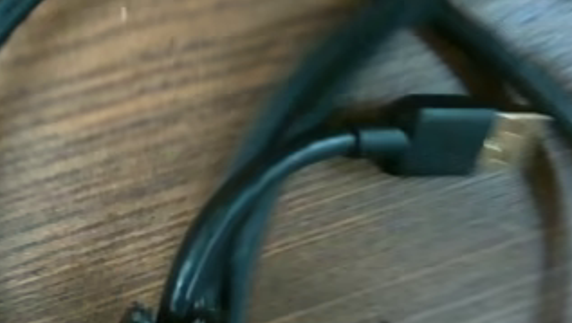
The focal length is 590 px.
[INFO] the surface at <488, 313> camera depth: 5.3 in
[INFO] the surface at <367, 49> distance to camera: 4.5 in
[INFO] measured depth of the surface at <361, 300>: 4.9 in
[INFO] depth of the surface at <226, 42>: 4.3 in
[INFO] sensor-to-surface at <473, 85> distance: 5.0 in
